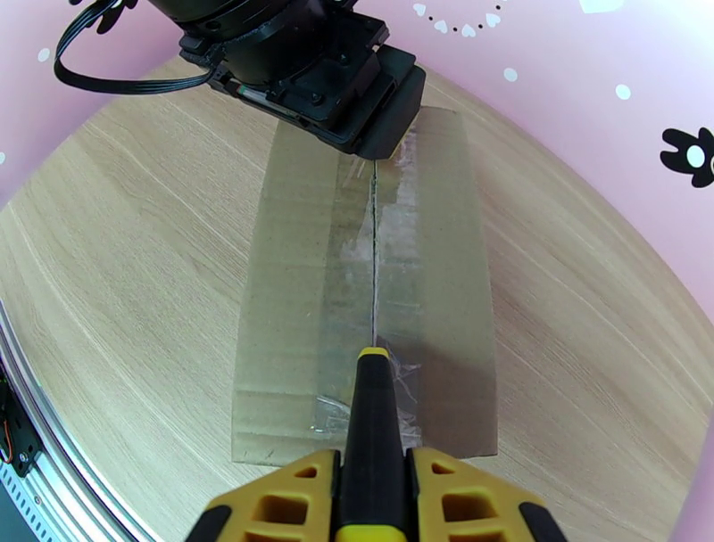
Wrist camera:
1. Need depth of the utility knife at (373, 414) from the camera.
92mm
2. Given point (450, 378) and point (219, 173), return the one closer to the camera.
point (450, 378)
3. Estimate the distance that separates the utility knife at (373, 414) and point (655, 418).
512mm
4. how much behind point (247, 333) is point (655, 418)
200mm
